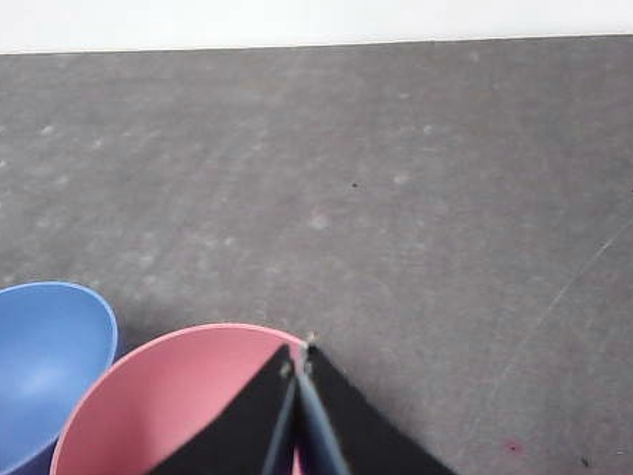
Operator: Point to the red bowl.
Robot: <166, 411>
